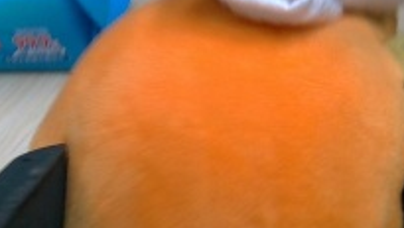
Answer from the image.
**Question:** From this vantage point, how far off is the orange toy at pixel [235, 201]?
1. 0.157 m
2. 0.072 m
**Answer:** 2.

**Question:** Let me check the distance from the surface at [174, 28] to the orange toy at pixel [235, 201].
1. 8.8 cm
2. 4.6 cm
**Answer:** 2.

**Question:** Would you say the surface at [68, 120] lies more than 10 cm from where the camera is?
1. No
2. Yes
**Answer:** 1.

